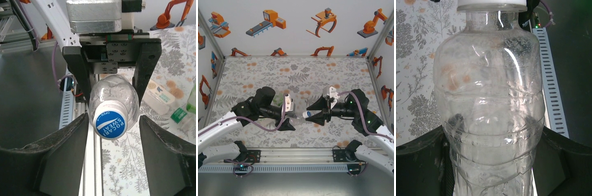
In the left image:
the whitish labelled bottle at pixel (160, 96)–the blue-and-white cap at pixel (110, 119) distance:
35.2 cm
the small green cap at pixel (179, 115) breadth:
2.7 cm
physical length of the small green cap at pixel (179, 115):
3.9 cm
